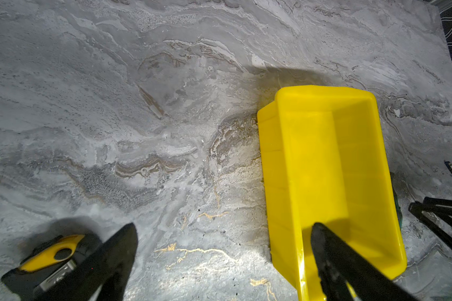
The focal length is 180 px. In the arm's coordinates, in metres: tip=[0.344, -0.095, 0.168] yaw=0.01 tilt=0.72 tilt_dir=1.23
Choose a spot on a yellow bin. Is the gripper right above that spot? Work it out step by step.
Yellow bin: pixel (325, 166)
Going straight down, the gripper lands at: (190, 198)
Gap right in the picture ≈ 0.234 m
Gap up in the picture ≈ 0.041 m
Picture right, in the arm's axes = (cos(yaw), sin(yaw)) = (cos(0.01), sin(0.01)) = (1.000, 0.010)
Picture up, in the arm's axes = (-sin(yaw), cos(yaw)) = (-0.010, 1.000)
Move = gap right × picture right + gap up × picture up = 0.234 × (1.000, 0.010) + 0.041 × (-0.010, 1.000) = (0.234, 0.043) m
New position = tip + move = (0.344, -0.095) + (0.234, 0.043) = (0.578, -0.052) m
Distance to move = √(0.234² + 0.043²) = 0.238 m
Lined up (within 0.02 m)? 0.238 ≥ 0.02, so no
